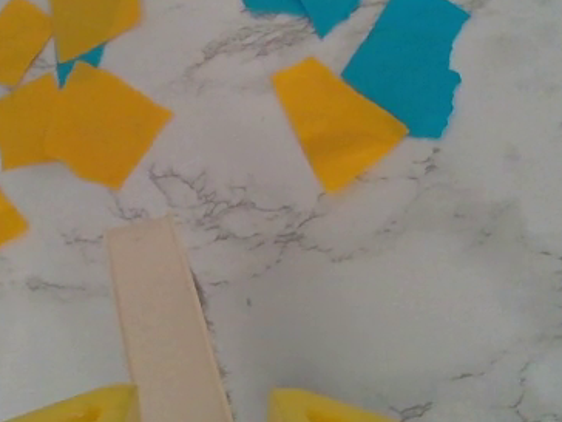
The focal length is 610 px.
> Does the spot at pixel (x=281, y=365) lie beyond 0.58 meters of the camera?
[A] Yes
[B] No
[B] No
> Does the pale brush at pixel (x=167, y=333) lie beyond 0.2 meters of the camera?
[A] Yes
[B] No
[B] No
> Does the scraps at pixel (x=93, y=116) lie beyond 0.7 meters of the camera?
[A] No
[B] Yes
[A] No
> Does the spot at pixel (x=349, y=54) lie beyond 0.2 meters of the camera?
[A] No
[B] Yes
[B] Yes
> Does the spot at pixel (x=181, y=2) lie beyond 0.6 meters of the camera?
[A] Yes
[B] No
[B] No
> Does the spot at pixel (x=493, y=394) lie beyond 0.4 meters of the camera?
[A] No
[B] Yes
[A] No
